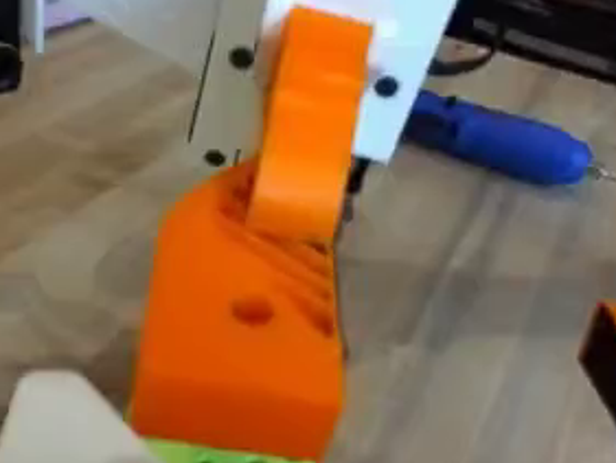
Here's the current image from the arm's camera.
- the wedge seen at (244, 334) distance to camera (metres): 0.15
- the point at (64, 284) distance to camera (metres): 0.46
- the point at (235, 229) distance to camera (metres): 0.17
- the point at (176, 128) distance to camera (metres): 0.66
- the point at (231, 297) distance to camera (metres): 0.15
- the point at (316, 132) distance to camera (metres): 0.18
